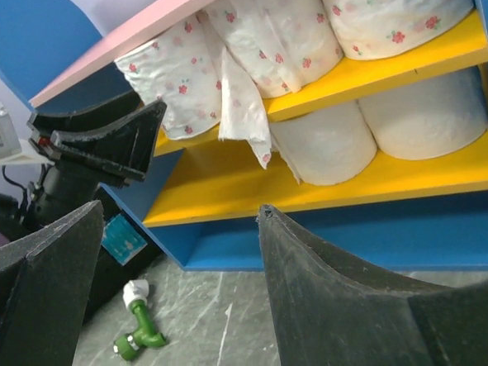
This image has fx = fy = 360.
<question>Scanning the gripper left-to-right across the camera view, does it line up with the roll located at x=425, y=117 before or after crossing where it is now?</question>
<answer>after</answer>
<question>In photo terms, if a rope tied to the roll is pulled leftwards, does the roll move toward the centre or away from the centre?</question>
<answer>toward the centre</answer>
